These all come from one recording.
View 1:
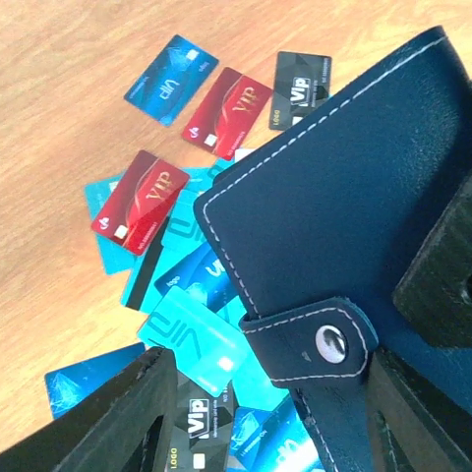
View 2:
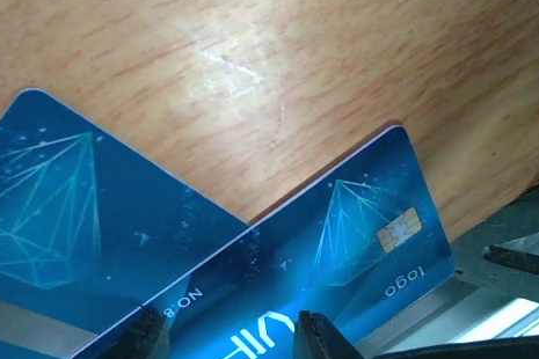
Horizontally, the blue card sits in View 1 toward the left.
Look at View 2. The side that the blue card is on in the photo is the left.
